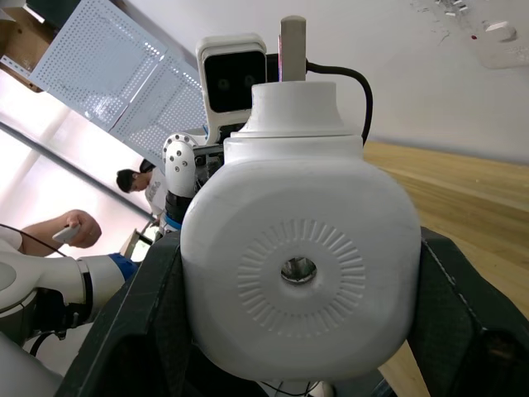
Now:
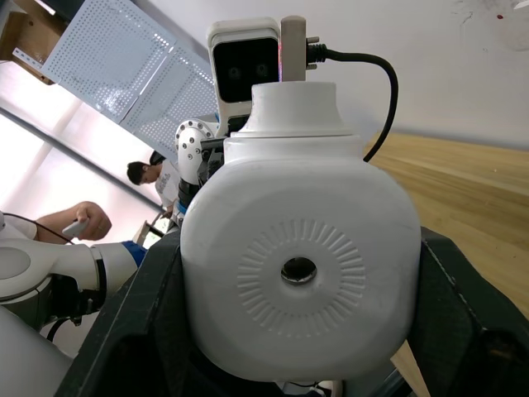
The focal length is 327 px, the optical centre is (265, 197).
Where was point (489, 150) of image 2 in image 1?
[471, 161]
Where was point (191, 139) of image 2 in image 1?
[178, 152]
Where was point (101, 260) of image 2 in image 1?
[87, 273]
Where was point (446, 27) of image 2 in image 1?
[427, 45]
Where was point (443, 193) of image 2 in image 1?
[427, 203]
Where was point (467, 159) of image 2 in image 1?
[450, 169]
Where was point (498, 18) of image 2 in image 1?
[473, 38]
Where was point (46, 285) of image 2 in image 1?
[31, 300]
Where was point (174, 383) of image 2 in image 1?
on the gripper
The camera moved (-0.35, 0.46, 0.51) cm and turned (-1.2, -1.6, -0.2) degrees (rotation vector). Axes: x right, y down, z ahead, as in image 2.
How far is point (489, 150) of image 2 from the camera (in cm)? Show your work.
In image 1: (471, 161)
Lens distortion: small
Corrected for the turn = (471, 161) rotated by (1.2, 1.6, 0.2) degrees = (485, 154)
Shift in x = 485 − 489 = -4 px, too small to triangulate
Depth ≈ 41.6 cm
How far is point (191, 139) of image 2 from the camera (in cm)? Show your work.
In image 1: (178, 152)
Lens distortion: small
Corrected for the turn = (178, 152) rotated by (1.2, 1.6, 0.2) degrees = (188, 145)
Shift in y = 145 − 139 = 6 px, too small to triangulate
Depth ≈ 31.5 cm
